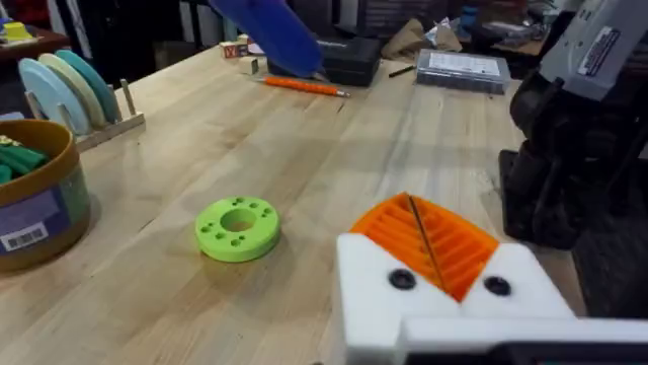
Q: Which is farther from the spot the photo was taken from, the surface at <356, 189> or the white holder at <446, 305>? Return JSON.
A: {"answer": "surface at <356, 189>"}
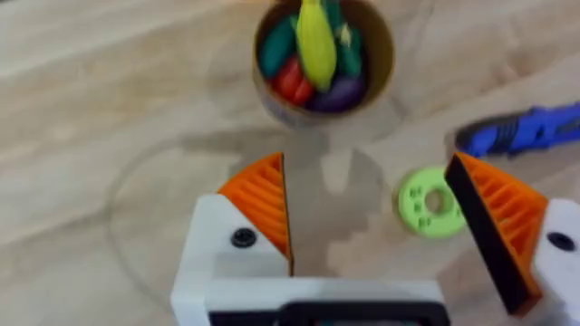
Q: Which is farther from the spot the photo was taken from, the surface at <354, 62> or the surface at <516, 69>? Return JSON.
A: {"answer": "surface at <516, 69>"}
